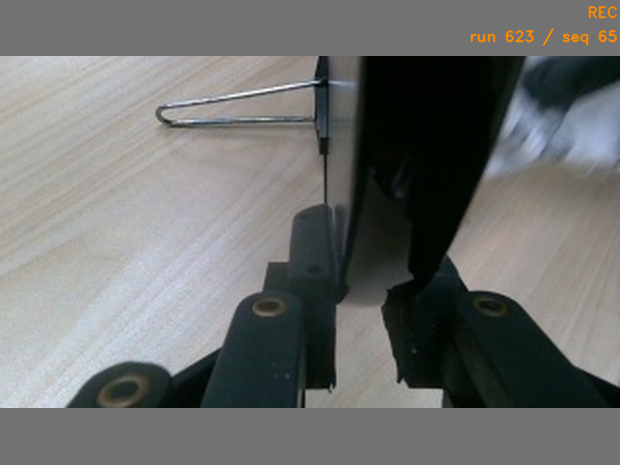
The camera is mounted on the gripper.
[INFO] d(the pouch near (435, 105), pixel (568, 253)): 19.0 centimeters.
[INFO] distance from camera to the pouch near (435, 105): 4.5 centimeters.
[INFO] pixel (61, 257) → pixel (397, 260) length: 13.9 centimeters.
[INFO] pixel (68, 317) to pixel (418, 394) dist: 13.1 centimeters.
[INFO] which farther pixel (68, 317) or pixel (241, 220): Pixel (241, 220).
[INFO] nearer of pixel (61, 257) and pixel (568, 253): Pixel (61, 257).
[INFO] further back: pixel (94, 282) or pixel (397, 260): Pixel (94, 282).
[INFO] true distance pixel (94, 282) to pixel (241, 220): 6.0 centimeters.
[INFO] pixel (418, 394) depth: 16.2 centimeters.
